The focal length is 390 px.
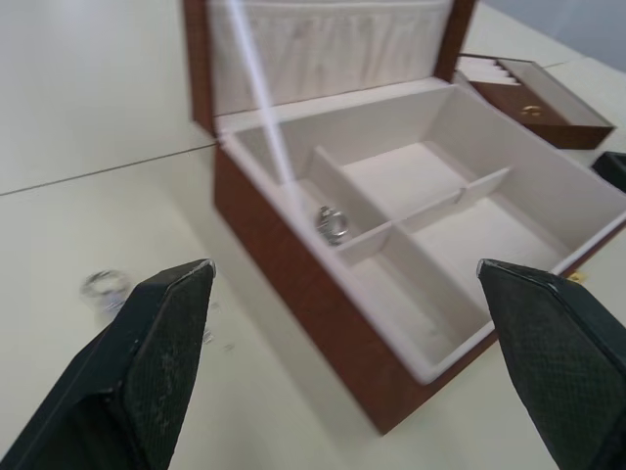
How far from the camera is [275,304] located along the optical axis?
21.2cm

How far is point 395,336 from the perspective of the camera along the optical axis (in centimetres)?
14.8

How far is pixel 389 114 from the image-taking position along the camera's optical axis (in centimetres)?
29.0

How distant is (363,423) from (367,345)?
1.81 inches

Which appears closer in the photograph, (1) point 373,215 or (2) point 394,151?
(1) point 373,215

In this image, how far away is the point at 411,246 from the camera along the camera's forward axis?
223 millimetres

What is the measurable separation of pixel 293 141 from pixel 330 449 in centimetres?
17.4

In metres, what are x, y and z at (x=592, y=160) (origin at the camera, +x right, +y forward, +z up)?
(0.303, 0.411, 0.082)

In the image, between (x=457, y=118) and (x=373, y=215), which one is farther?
(x=457, y=118)

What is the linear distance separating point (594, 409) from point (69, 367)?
84mm

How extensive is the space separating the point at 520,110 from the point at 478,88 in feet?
0.155

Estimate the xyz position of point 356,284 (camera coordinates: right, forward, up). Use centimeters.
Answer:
(1.8, 16.1, -2.0)

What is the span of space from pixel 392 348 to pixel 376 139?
0.643ft

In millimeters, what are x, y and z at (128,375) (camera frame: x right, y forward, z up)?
(-28, 58, -21)

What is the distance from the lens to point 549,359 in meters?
0.073

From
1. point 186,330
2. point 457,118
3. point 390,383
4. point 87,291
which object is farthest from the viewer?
point 457,118

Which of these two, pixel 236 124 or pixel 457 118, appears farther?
pixel 457 118

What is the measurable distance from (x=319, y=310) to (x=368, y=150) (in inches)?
6.56

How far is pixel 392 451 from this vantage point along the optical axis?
17.3 cm

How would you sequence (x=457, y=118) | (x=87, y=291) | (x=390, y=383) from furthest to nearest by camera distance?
(x=457, y=118) → (x=87, y=291) → (x=390, y=383)

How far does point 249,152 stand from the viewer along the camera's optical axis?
22.5 cm

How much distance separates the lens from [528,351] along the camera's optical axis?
7.9 centimetres

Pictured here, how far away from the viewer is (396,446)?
0.175 m
